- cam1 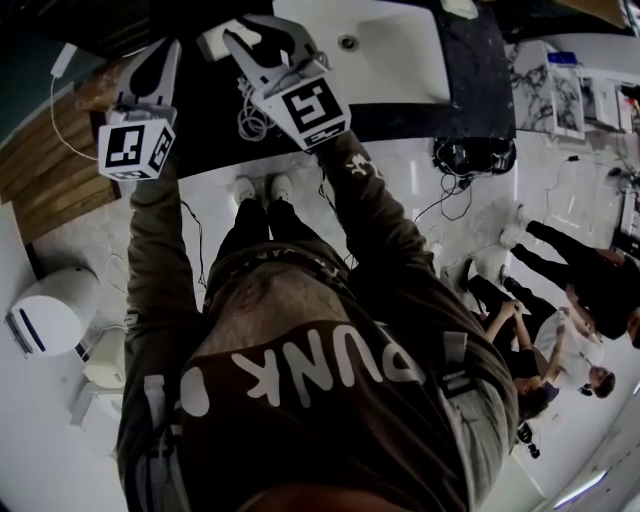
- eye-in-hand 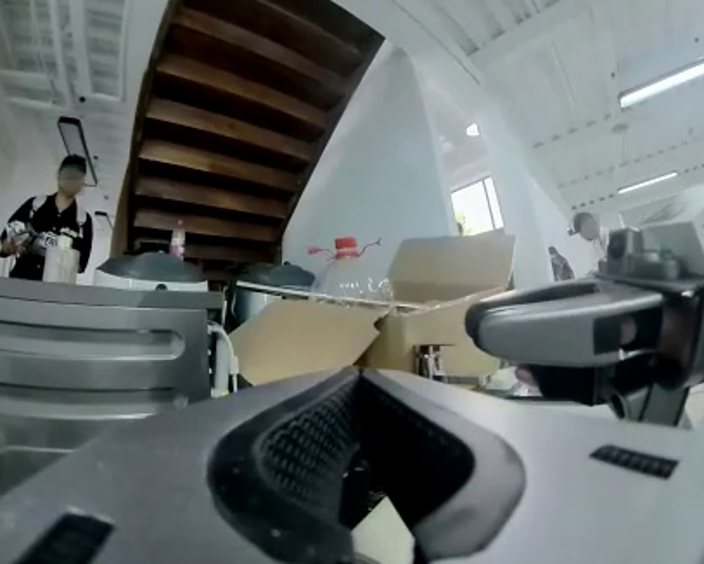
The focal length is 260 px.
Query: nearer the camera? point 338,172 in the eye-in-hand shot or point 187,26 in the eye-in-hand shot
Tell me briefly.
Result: Going with point 187,26 in the eye-in-hand shot.
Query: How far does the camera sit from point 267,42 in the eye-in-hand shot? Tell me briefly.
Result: It's roughly 1.13 metres from the lens.
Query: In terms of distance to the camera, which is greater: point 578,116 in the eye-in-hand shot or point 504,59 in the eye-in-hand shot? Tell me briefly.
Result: Point 578,116 in the eye-in-hand shot is further away.
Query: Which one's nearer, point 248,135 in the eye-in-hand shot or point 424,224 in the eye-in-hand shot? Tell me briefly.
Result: Going with point 424,224 in the eye-in-hand shot.
